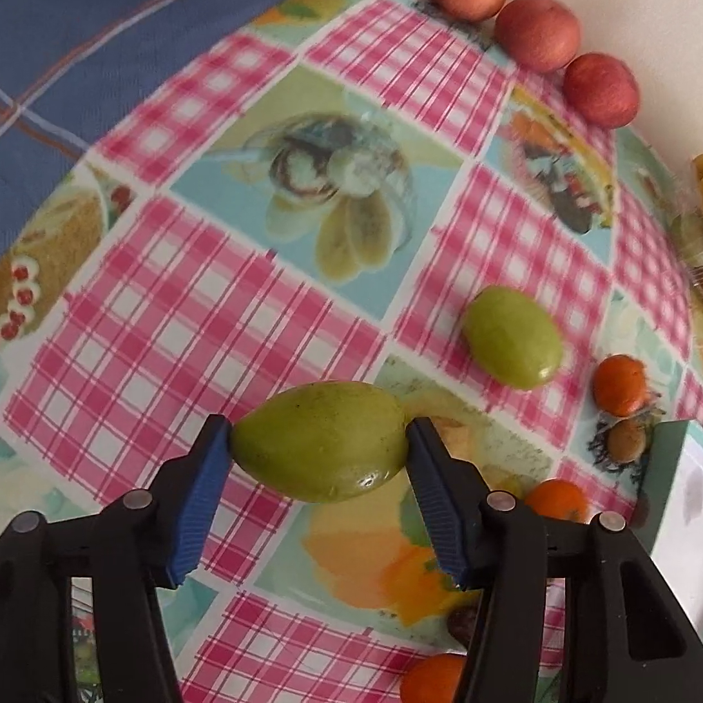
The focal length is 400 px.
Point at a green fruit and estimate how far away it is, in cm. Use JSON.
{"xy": [316, 442], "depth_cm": 10.0}
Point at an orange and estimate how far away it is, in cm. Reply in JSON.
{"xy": [556, 497], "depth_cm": 14.4}
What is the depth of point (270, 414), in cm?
10.8
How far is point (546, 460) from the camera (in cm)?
17.3
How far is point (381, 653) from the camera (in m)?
0.13
